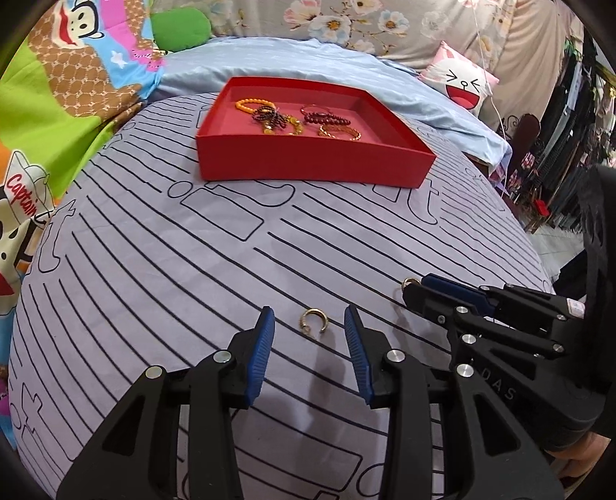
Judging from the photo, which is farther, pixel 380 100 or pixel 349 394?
pixel 380 100

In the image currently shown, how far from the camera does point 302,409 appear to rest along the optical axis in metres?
0.112

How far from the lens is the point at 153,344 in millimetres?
116

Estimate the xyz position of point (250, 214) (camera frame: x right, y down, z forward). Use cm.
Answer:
(-4.8, -2.9, 19.0)

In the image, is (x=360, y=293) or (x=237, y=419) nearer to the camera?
(x=237, y=419)

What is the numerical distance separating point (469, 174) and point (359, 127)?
0.210 m

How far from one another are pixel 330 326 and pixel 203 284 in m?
0.089

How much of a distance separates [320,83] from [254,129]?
167 mm

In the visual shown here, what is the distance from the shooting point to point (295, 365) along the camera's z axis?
0.418 ft

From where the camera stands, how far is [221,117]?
265mm

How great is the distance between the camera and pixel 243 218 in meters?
0.186

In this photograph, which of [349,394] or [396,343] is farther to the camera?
[396,343]

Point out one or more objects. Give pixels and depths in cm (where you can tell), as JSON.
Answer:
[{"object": "pale blue pillow", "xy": [288, 58], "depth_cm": 54.2}, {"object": "orange bead bracelet", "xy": [261, 102]}, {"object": "red box", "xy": [308, 165], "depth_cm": 20.9}, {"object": "cartoon-print blanket", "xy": [57, 96]}]

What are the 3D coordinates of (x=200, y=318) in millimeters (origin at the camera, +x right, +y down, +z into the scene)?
(-68, 43, 134)

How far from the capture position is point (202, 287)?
0.146m

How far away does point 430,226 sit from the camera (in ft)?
0.729

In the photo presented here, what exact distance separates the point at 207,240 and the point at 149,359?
96 millimetres

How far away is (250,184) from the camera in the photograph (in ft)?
0.692
